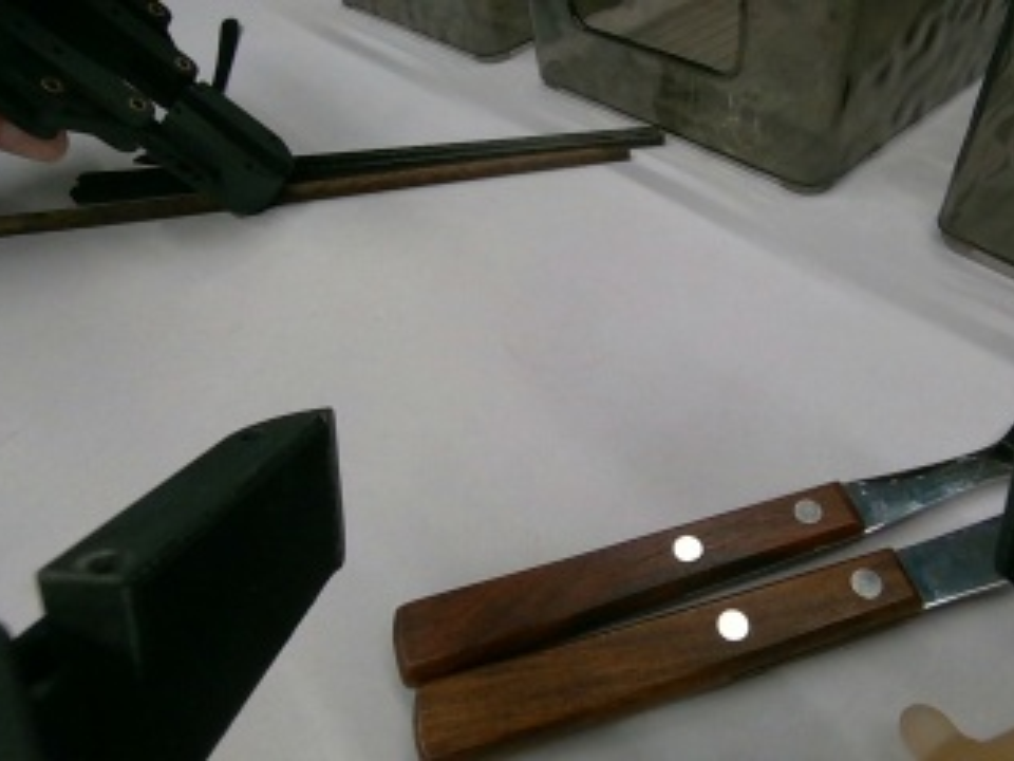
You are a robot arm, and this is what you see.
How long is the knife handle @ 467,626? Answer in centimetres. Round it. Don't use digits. Ten centimetres
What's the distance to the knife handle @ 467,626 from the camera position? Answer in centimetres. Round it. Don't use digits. Thirteen centimetres
